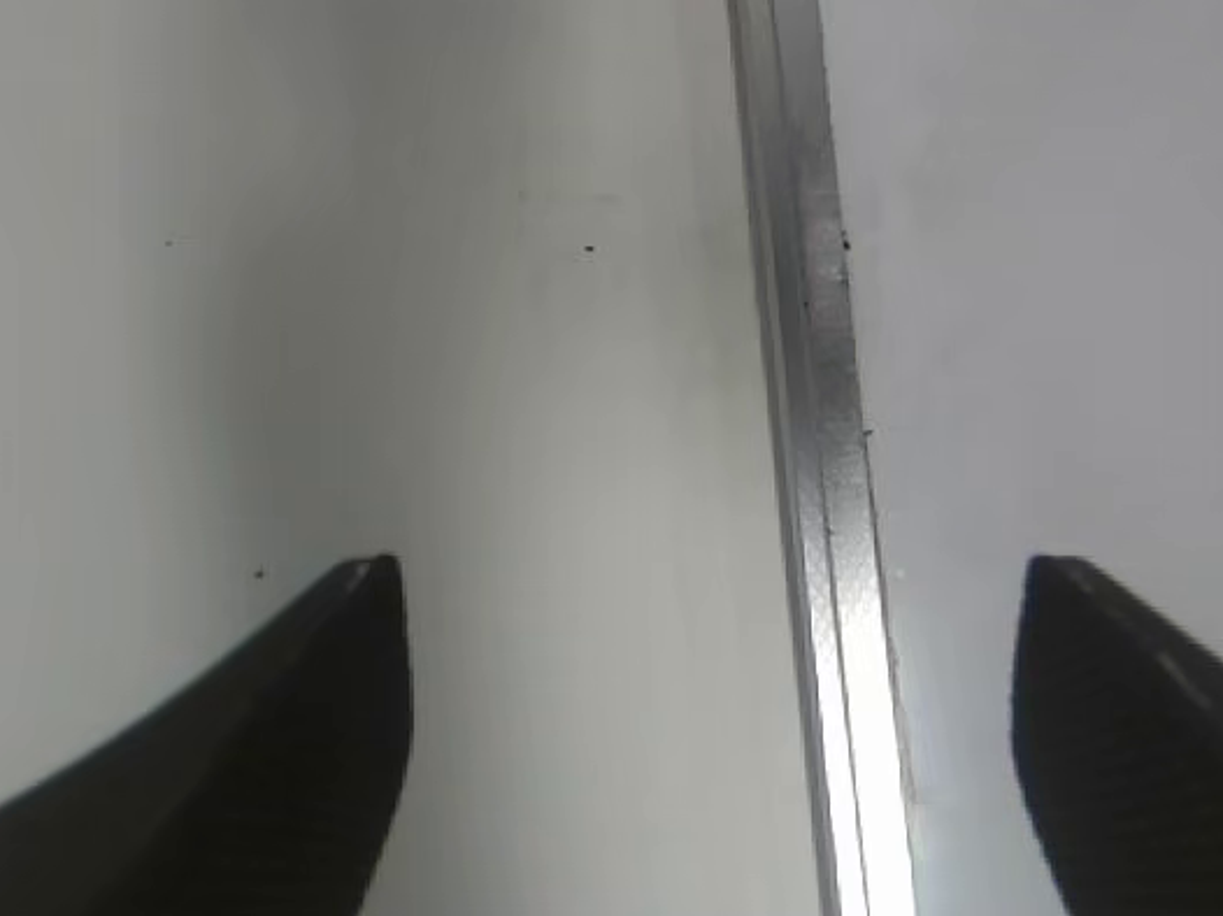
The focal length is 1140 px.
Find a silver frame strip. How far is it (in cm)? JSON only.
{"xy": [856, 749], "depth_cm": 24.7}
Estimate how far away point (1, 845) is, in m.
0.070
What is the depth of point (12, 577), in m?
0.254
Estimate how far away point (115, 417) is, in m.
0.257
